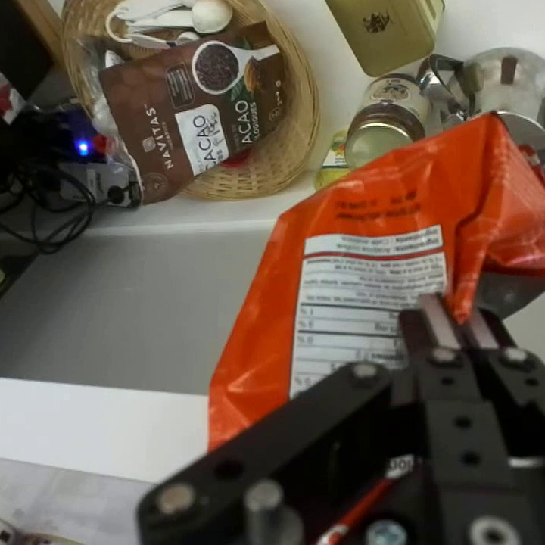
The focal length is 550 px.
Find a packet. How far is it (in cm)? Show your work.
Pixel: (197, 97)
Endpoints: (122, 138), (282, 82)
Apparent span = √((282 - 122)² + (138 - 82)²) = 170 px
True span ≈ 17.6 cm
Depth = focal length × true span / apparent span = 550 × 17.6 / 170 = 56.9 cm
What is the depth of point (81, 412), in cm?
24.8
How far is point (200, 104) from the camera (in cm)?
55.7
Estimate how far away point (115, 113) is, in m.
0.514
